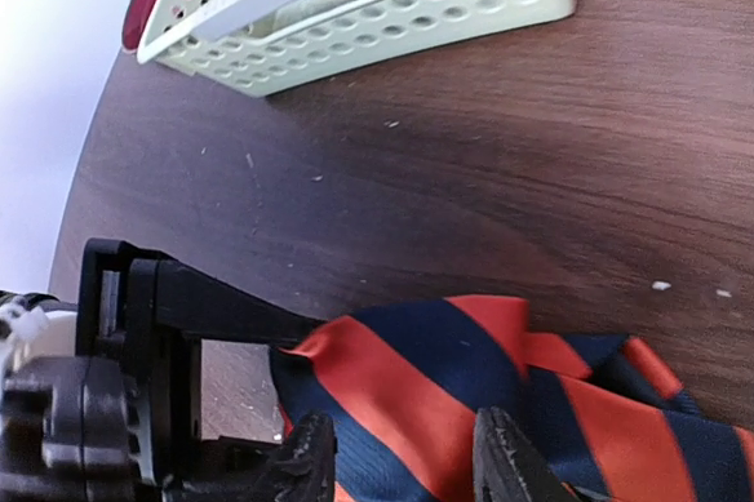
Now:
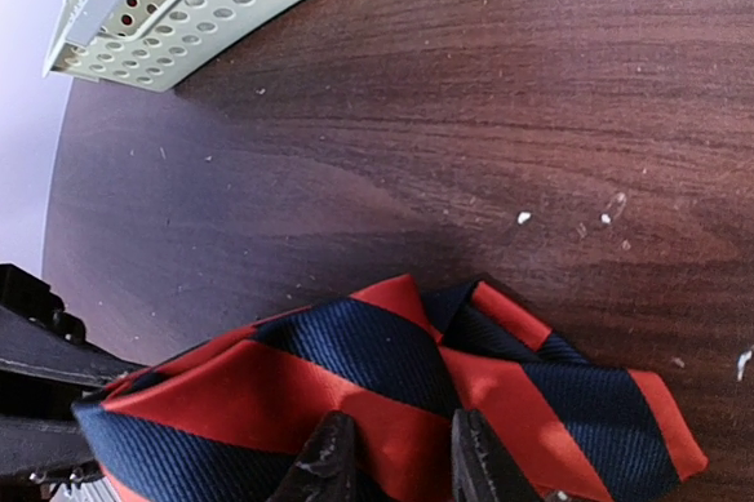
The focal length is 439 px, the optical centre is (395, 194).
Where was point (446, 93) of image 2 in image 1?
[601, 170]
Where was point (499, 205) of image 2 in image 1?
[641, 273]
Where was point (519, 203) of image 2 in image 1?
[657, 273]
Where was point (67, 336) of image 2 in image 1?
moved
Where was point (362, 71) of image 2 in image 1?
[515, 131]
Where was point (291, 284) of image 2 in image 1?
hidden
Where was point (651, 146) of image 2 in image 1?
out of view
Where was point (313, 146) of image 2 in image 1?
[456, 191]
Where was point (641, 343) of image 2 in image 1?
[737, 389]
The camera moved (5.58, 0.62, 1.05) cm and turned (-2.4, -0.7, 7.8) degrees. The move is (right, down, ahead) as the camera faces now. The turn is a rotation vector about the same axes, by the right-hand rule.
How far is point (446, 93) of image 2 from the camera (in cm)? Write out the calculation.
Same point in image 1: (601, 170)
Lens distortion: too large to triangulate
Depth: about 12.9 cm
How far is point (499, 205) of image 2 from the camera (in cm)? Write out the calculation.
Same point in image 1: (641, 273)
Lens distortion: too large to triangulate
Depth: about 11.4 cm
